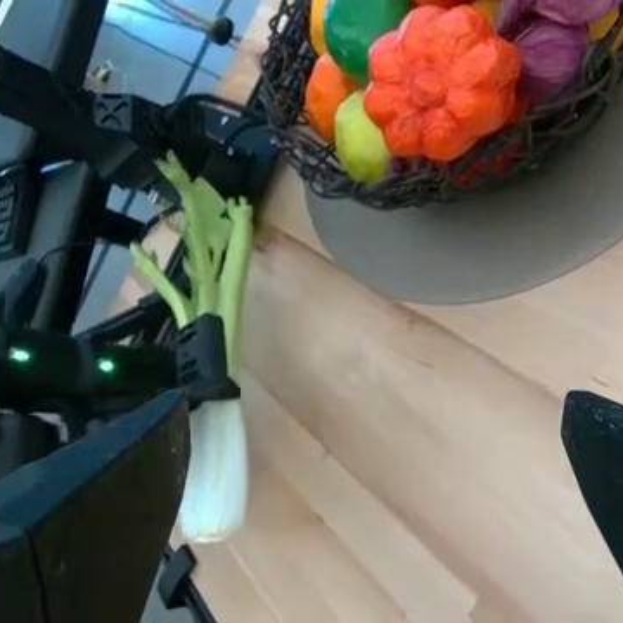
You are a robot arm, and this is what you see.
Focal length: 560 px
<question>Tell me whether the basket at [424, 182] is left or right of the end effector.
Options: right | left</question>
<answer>right</answer>
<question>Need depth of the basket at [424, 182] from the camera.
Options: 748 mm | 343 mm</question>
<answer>343 mm</answer>
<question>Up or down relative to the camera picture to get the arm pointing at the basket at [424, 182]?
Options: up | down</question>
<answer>up</answer>
